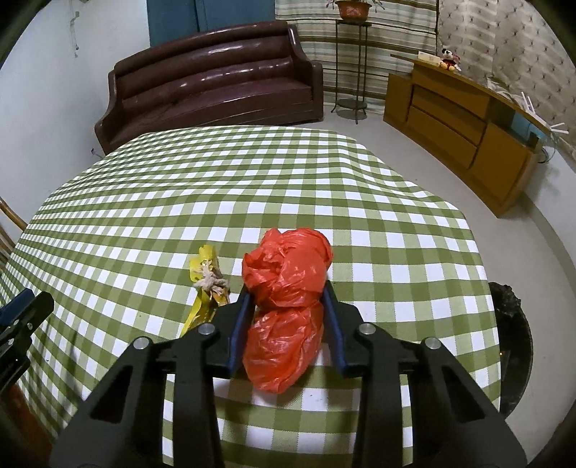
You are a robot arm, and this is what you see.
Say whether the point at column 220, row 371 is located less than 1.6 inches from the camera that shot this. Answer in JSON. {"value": false}
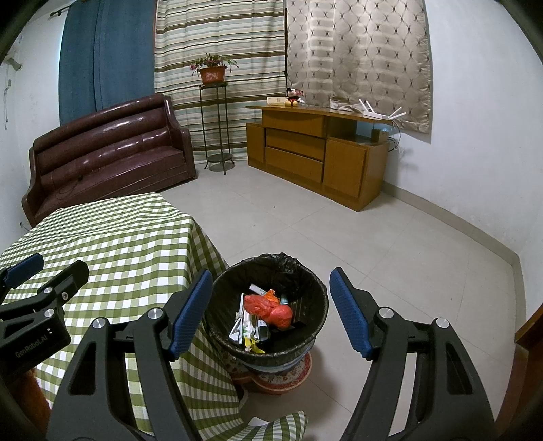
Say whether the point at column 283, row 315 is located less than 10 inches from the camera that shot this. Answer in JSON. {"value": false}
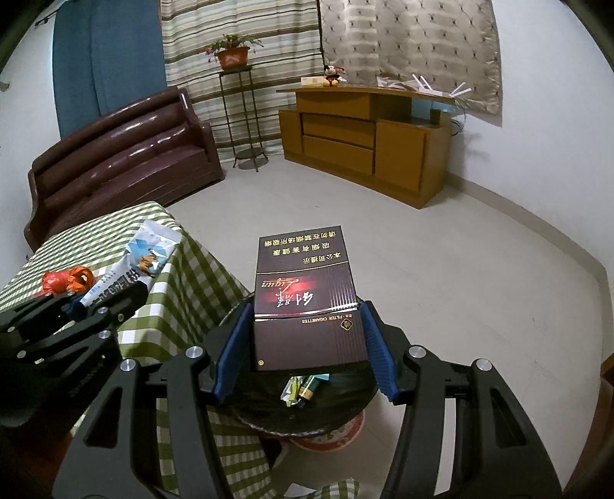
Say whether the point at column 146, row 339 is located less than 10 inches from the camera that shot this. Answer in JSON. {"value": true}
